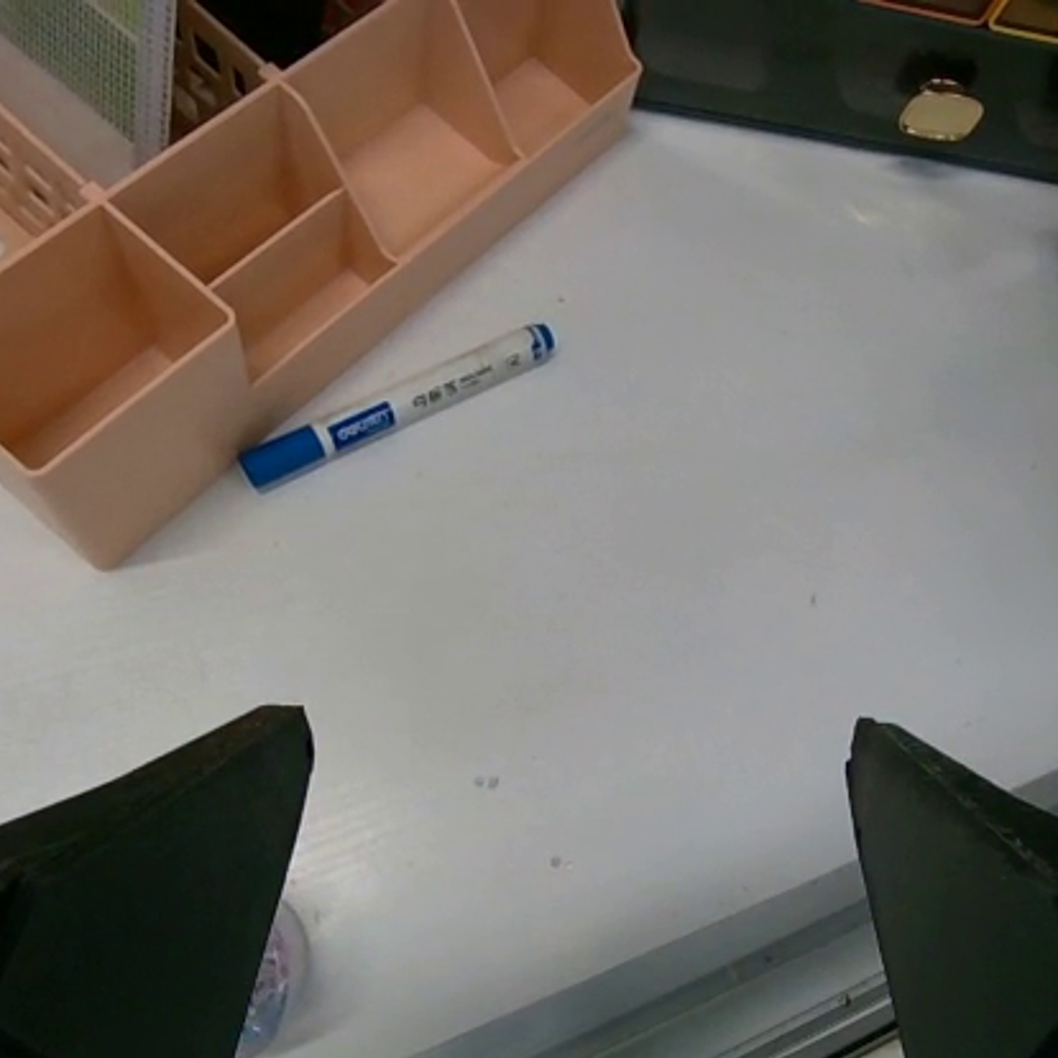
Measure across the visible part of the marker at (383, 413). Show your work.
True size ≈ 14.3 cm
Edges: (245, 475), (553, 338)
Apparent size = √((553 - 245)² + (475 - 338)²) = 337 px
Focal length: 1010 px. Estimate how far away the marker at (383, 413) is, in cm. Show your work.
Distance = focal length × true size / apparent size = 1010 × 14.3 / 337 = 42.9 cm
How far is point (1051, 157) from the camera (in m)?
0.54
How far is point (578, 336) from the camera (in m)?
0.46
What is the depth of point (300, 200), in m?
0.40
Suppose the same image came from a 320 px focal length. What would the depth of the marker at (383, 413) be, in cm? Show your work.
Distance = focal length × true size / apparent size = 320 × 14.3 / 337 = 13.6 cm
